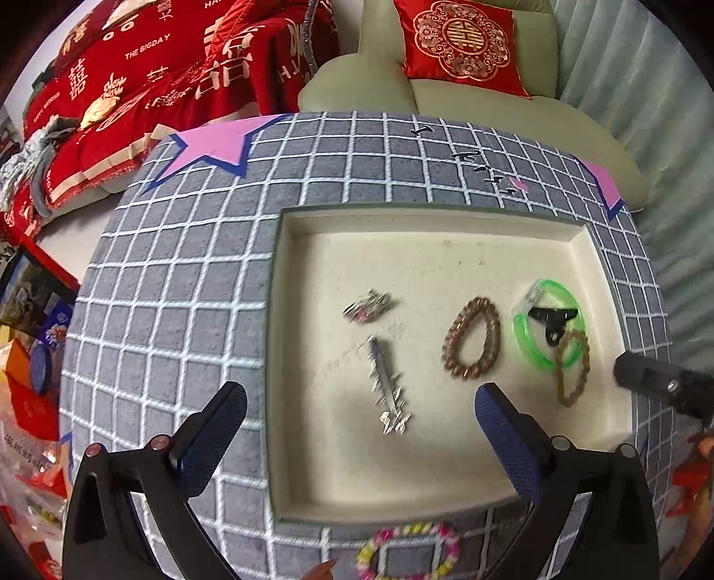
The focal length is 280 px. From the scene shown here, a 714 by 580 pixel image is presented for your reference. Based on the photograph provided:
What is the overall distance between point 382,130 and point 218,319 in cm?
27.5

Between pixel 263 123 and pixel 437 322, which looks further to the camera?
pixel 263 123

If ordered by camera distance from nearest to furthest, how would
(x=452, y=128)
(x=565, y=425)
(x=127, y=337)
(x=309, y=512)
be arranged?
(x=309, y=512) < (x=565, y=425) < (x=127, y=337) < (x=452, y=128)

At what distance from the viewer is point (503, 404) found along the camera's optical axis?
0.278ft

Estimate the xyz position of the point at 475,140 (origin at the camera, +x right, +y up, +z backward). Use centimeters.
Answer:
(14.7, 21.0, -28.4)

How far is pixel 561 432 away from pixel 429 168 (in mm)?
278

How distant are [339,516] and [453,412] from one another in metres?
0.100

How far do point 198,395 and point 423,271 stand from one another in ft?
0.645

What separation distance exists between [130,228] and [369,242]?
277 mm

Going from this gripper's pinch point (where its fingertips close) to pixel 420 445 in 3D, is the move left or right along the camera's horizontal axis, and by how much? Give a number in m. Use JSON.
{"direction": "right", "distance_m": 0.039}

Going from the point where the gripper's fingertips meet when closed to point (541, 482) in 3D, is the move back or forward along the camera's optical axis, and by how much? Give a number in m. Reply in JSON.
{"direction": "back", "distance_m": 0.081}

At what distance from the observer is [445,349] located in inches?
7.09

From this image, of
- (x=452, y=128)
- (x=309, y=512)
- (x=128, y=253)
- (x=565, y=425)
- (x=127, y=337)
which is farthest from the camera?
(x=452, y=128)

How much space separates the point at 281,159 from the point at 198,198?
0.100m

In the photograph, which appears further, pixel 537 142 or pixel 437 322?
pixel 537 142

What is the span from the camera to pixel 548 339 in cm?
18.4

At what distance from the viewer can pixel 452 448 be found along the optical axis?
0.160m

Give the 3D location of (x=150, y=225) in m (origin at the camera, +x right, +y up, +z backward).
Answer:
(-0.231, 0.087, -0.229)

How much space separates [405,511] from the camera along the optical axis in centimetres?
12.9

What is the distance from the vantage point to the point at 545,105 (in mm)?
574

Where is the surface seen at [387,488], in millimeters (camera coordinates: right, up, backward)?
(18, -120, -151)

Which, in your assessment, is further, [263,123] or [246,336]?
[263,123]

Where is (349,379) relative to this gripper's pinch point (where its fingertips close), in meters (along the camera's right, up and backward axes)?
(-0.007, -0.014, -0.047)

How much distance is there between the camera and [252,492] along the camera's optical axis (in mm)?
148

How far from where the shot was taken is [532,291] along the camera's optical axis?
191 millimetres

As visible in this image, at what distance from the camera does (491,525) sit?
13.8 centimetres

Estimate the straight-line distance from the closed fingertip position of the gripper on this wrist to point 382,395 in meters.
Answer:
0.051
